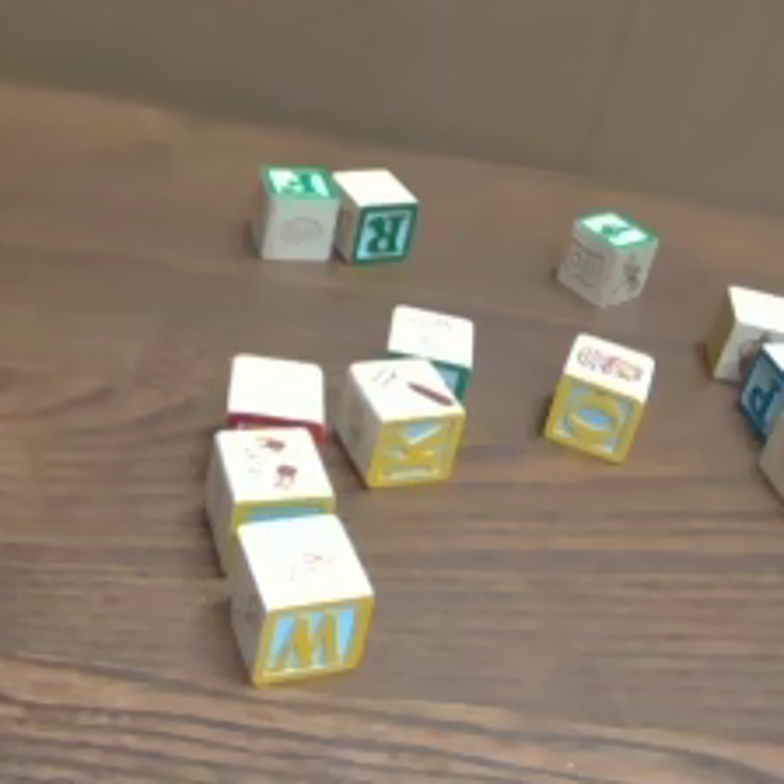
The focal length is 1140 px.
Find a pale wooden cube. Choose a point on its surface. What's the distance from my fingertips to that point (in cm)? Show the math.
Where the fingertips would meet: pixel (346, 695), depth ≈ 9.5 cm
Pale wooden cube: pixel (302, 600), depth ≈ 28.9 cm
Ahead = object depth - fingertip depth = 28.9 - 9.5 = 19.4 cm
Right of the fingertips ≈ -1.3 cm
Down from the fingertips ≈ 4.4 cm
Total distance = √(ahead² + right² + down²) = √(19.4² + (-1.3)² + 4.4²) = 19.9 cm
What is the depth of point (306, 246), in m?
0.49
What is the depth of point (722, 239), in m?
0.59
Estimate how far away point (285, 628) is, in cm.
29.0
